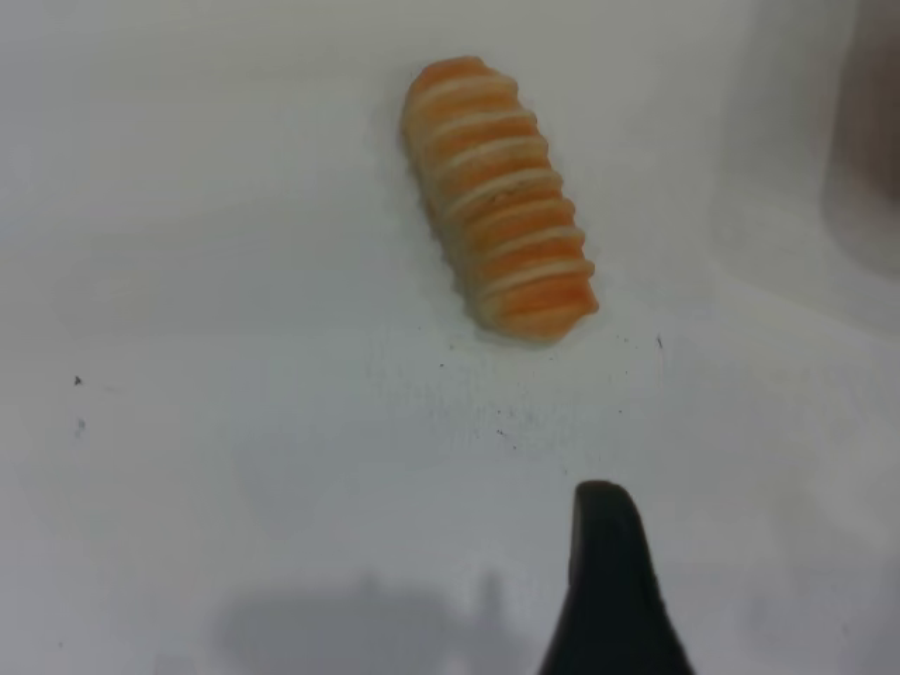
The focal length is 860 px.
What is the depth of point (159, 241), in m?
0.41
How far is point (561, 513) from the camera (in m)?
0.12
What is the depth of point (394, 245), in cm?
42.4
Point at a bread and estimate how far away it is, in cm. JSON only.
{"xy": [501, 214], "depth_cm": 39.0}
